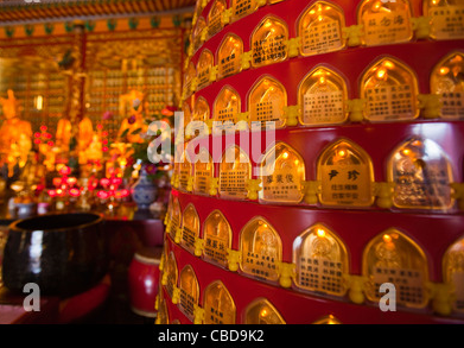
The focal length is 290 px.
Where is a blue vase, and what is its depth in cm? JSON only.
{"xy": [144, 190], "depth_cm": 254.8}
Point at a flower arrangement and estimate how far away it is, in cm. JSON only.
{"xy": [144, 143], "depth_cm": 247.1}
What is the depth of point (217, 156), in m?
1.158
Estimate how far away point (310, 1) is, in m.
1.036
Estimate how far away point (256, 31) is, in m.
1.123
